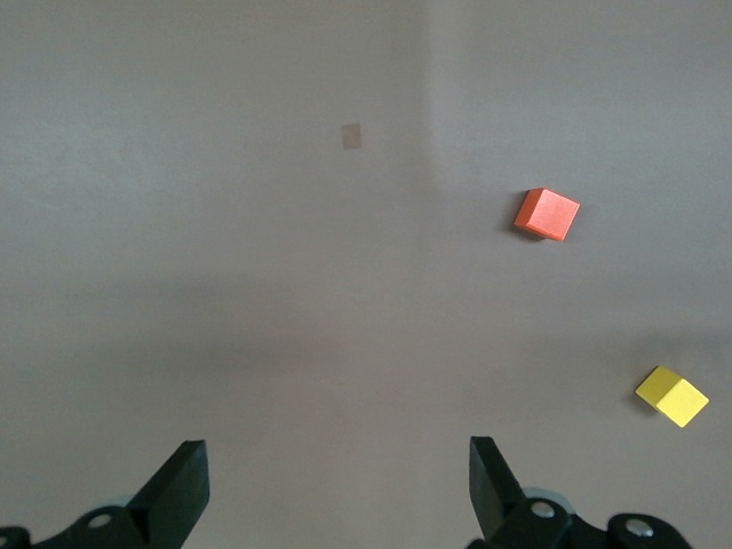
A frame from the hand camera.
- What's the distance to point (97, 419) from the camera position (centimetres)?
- approximately 60.6 cm
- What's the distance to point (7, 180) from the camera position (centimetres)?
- approximately 55.5 cm
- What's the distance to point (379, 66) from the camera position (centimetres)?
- approximately 53.5 cm
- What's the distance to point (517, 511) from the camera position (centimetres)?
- approximately 10.7 cm
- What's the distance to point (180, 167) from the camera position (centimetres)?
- approximately 55.3 cm
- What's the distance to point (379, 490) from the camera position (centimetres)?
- approximately 62.5 cm
